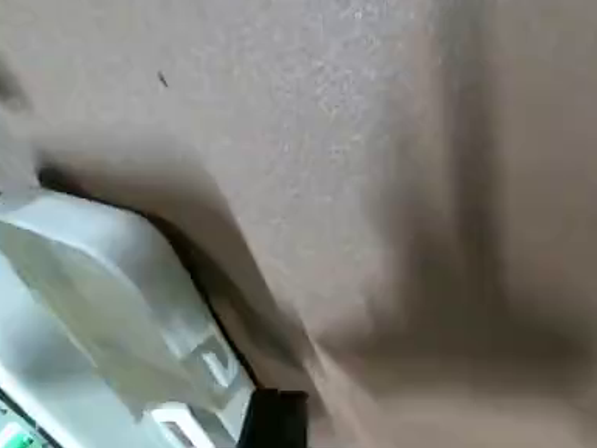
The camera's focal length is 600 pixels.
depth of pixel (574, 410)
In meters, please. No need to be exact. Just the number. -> 0.11
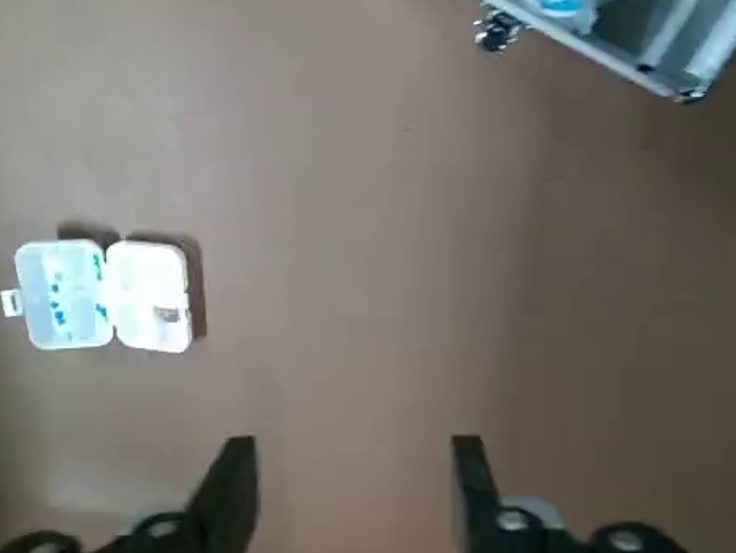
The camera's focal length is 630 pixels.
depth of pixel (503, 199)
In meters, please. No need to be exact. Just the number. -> 0.52
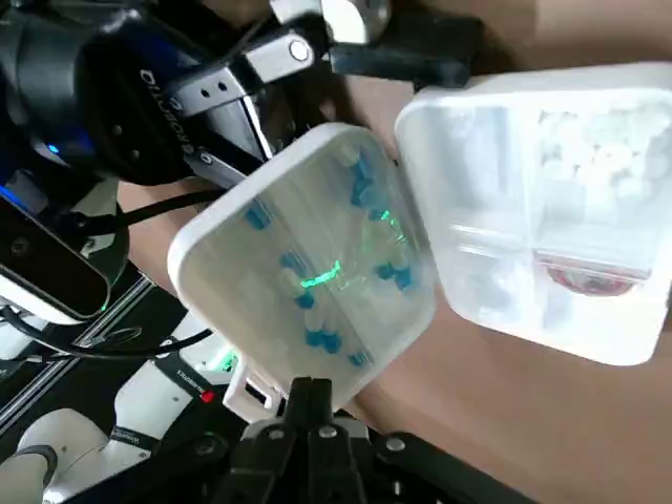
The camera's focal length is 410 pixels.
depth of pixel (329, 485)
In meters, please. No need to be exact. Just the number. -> 0.08
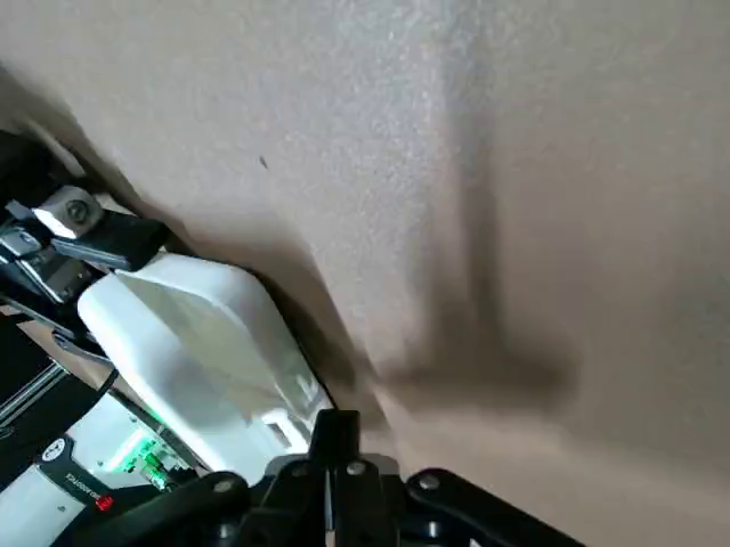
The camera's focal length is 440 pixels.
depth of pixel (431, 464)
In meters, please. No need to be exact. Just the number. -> 0.18
